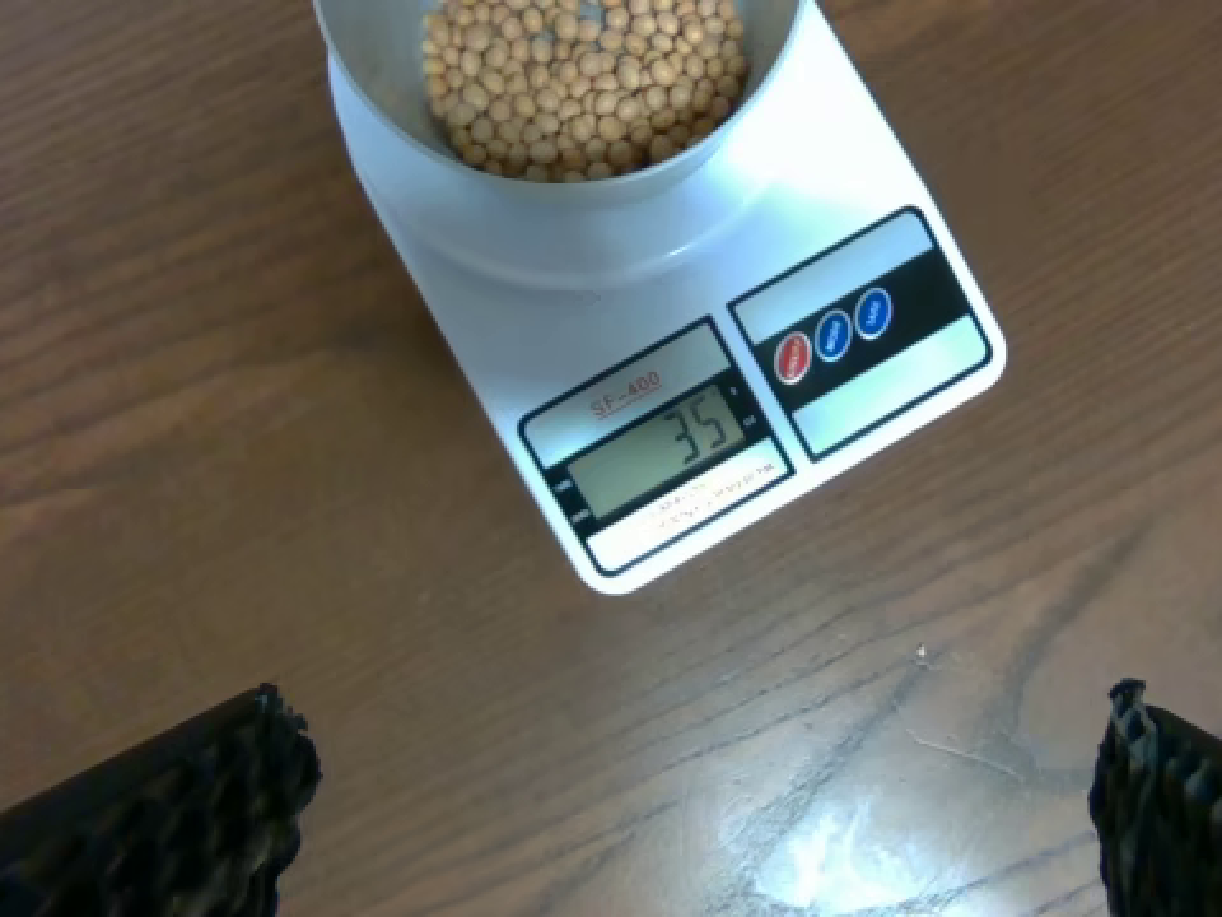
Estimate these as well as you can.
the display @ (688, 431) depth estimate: 25.2 cm
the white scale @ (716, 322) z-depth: 25.1 cm
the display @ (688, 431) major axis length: 5.1 cm
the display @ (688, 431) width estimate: 1.8 cm
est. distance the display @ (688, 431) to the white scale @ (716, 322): 3.4 cm
